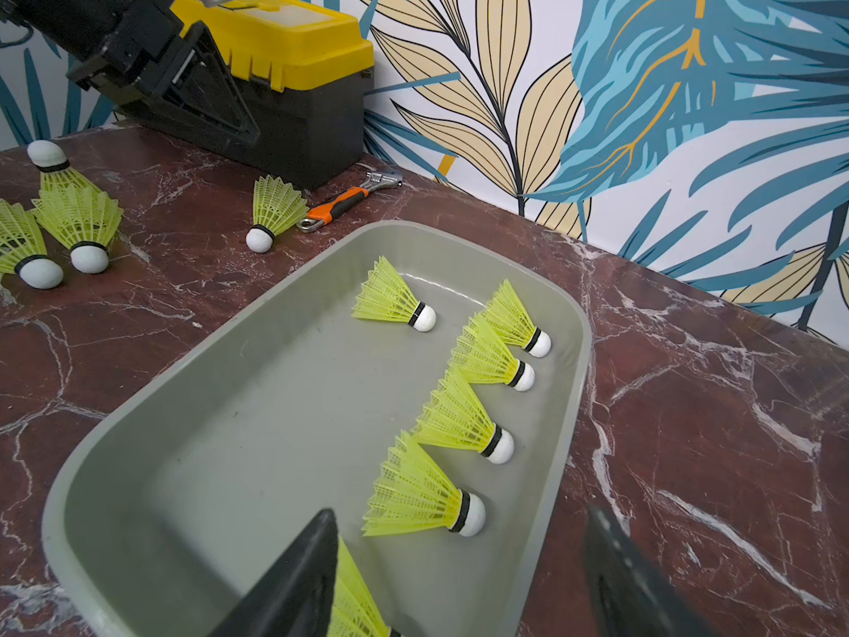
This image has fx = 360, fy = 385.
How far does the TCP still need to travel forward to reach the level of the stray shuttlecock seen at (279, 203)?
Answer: The forward offset of the stray shuttlecock seen at (279, 203) from the gripper's fingertips along the approach axis is 375mm.
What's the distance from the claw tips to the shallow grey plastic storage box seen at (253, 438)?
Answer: The Euclidean distance from the gripper fingertips to the shallow grey plastic storage box seen at (253, 438) is 248mm.
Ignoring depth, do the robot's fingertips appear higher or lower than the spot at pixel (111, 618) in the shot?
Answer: The robot's fingertips are higher in the shot.
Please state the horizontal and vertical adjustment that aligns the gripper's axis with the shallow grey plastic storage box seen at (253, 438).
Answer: The sideways and vertical offset from the gripper's axis to the shallow grey plastic storage box seen at (253, 438) is 161mm left and 116mm down.
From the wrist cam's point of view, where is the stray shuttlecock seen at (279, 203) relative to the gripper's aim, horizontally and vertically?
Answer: Depth aside, aligning with the stray shuttlecock seen at (279, 203) needs a move of 215mm left and 10mm up.
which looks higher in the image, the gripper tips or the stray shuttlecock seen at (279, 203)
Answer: In the image, the stray shuttlecock seen at (279, 203) appears higher than the gripper tips.
